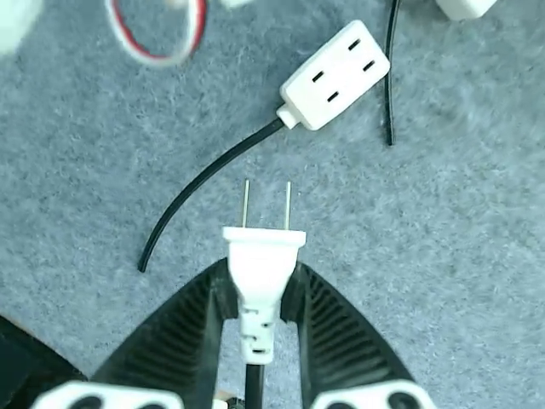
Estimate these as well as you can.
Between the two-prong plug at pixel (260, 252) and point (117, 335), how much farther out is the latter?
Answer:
Approximately 12.5 cm
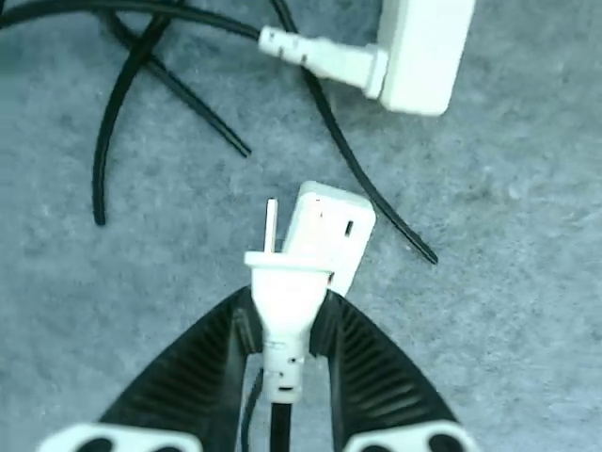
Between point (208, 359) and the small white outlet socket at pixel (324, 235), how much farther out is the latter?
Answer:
Approximately 5.2 cm
